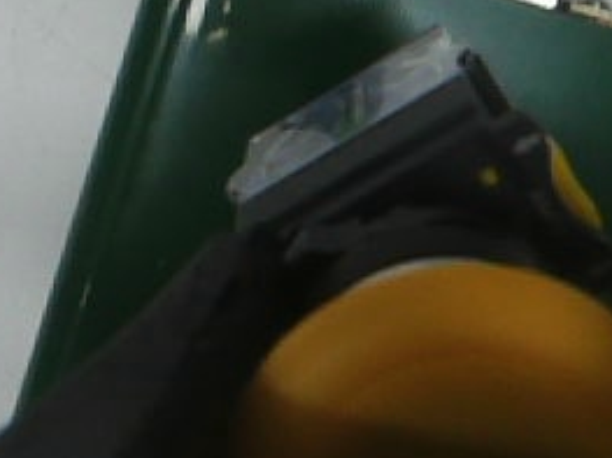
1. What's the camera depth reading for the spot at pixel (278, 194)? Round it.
5 inches
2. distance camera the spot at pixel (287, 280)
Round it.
5 inches
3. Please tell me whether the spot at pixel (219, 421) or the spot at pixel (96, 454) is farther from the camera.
the spot at pixel (219, 421)
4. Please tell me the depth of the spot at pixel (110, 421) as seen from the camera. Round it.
3 inches
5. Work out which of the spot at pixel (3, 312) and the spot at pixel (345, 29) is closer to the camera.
the spot at pixel (345, 29)
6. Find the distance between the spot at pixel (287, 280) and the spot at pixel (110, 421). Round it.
2 inches
